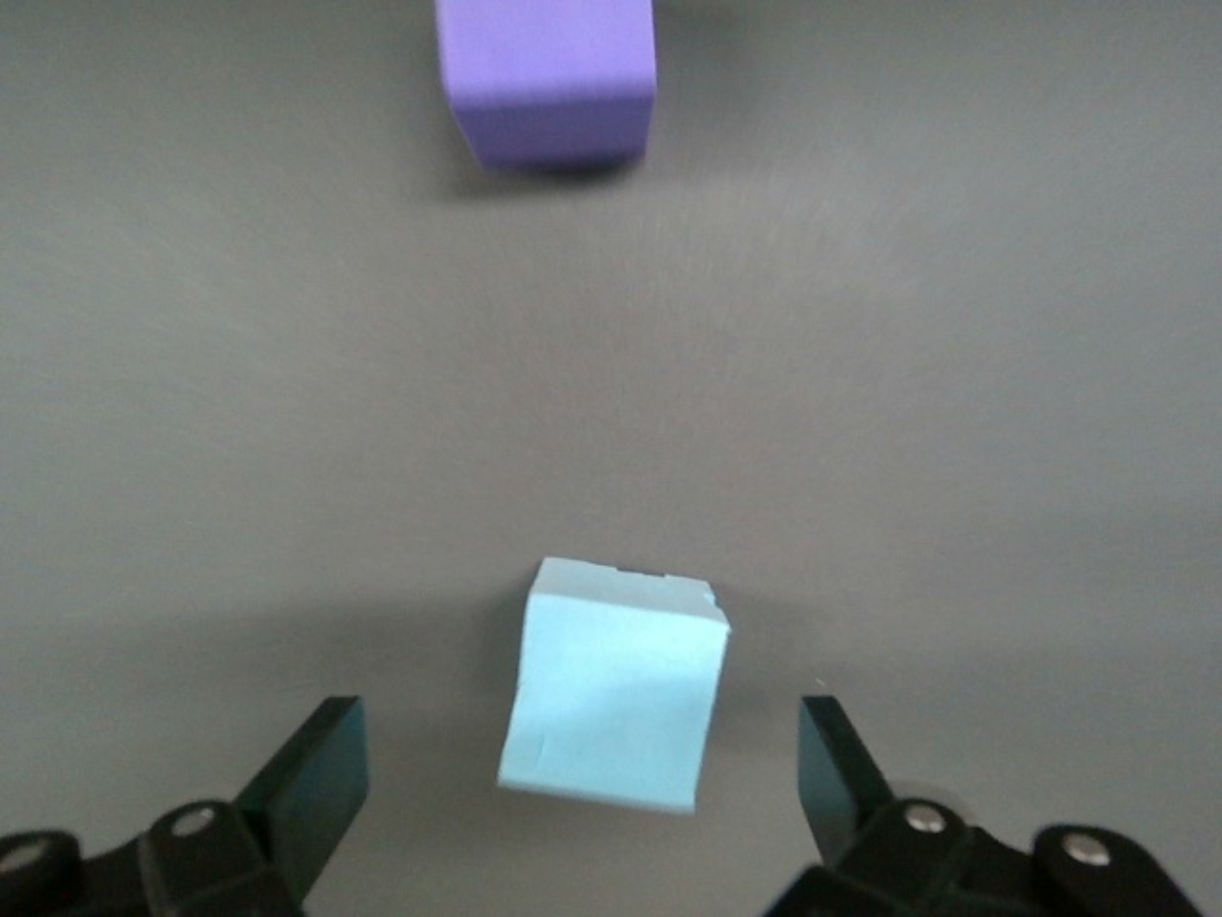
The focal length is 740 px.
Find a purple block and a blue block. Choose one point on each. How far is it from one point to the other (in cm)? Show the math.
Purple block: pixel (548, 77), depth ~ 20.9 cm
Blue block: pixel (615, 684), depth ~ 21.2 cm
Difference across the image ~ 17.4 cm
Depth difference = 21.2 - 20.9 = 0.3 cm
Total distance = sqrt(difference across the image**2 + depth difference**2) = sqrt(17.4**2 + 0.3**2) = 17.4 cm
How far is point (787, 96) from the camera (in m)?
0.269
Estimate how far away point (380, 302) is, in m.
0.272
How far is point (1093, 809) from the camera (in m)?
0.290
